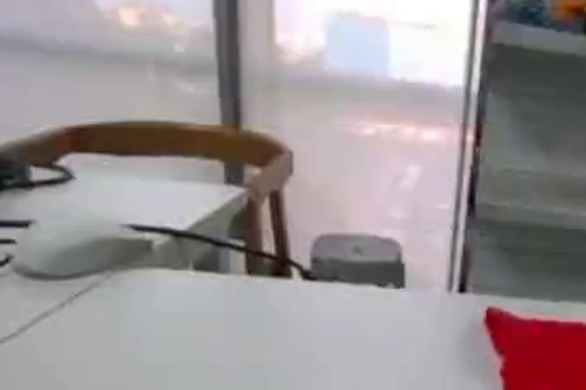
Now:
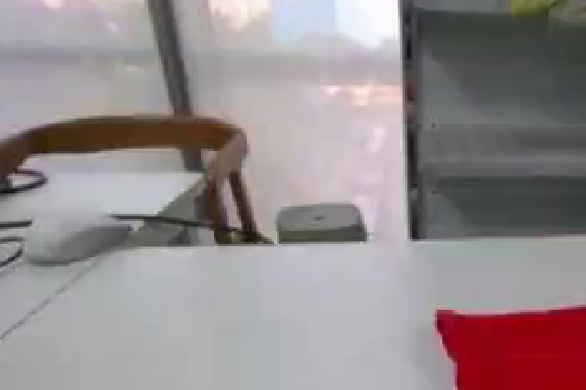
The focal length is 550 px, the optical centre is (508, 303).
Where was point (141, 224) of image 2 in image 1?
[164, 239]
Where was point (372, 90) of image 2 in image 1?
[431, 124]
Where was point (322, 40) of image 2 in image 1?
[385, 68]
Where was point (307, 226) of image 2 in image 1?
[346, 257]
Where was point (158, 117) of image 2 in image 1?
[206, 127]
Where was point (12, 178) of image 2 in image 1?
[33, 171]
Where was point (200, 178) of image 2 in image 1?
[239, 194]
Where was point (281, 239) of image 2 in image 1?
[315, 268]
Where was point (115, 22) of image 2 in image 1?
[176, 28]
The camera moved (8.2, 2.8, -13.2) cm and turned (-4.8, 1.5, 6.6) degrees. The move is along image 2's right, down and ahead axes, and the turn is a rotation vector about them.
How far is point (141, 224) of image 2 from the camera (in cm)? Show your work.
Match in image 1: (164, 239)
Lens distortion: small
Corrected for the turn = (164, 239) rotated by (4.8, -1.5, -6.6) degrees = (132, 233)
Shift in x = 132 − 141 = -9 px, too small to triangulate
Depth ≈ 69.8 cm
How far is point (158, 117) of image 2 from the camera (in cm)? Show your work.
Match in image 1: (206, 127)
Lens distortion: small
Corrected for the turn = (206, 127) rotated by (4.8, -1.5, -6.6) degrees = (156, 110)
Shift in y = 110 − 117 = -7 px, too small to triangulate
Depth ≈ 156.1 cm
